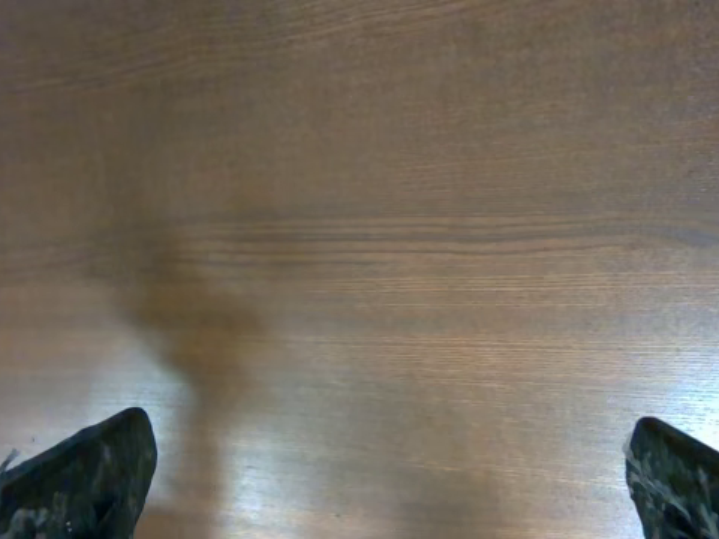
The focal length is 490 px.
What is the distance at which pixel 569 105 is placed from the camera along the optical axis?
32.4 cm

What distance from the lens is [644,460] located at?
0.087 m

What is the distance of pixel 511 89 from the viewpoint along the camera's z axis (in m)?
0.336

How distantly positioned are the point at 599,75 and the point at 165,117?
35.6cm

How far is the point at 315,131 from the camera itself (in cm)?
39.3

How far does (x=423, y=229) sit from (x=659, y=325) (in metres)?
0.182

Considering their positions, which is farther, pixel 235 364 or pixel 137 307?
pixel 137 307

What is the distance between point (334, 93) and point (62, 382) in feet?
1.391

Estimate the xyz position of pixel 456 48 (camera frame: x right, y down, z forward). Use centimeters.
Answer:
(7.0, -15.9, 34.5)

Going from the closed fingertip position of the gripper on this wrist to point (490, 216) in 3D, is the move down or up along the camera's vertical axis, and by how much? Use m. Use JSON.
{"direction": "up", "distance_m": 0.074}

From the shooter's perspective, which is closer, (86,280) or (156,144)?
(156,144)

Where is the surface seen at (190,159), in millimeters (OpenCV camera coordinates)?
(-147, -97, 439)

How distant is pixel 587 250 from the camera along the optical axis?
334mm

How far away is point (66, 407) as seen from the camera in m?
0.545

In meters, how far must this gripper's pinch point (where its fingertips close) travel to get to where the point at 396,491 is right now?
0.363

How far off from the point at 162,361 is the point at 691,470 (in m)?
0.483

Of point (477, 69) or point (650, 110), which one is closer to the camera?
point (650, 110)

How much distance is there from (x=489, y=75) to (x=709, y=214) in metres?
0.176

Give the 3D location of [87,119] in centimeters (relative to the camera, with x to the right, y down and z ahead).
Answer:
(-25.3, -14.1, 47.2)

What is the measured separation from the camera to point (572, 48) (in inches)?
12.50

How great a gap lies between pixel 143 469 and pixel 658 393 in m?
0.352

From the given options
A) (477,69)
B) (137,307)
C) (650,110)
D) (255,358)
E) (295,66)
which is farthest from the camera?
(137,307)

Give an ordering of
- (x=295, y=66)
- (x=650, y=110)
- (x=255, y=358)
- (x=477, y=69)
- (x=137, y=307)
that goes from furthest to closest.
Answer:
(x=137, y=307) → (x=255, y=358) → (x=295, y=66) → (x=477, y=69) → (x=650, y=110)

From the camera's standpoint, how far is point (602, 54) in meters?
0.312

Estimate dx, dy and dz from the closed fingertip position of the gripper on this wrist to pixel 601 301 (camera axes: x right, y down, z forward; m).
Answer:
(0.166, -0.011, 0.241)

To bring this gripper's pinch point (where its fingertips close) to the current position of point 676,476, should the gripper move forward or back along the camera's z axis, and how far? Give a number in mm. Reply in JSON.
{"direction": "back", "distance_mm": 18}

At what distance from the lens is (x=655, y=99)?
0.999 feet
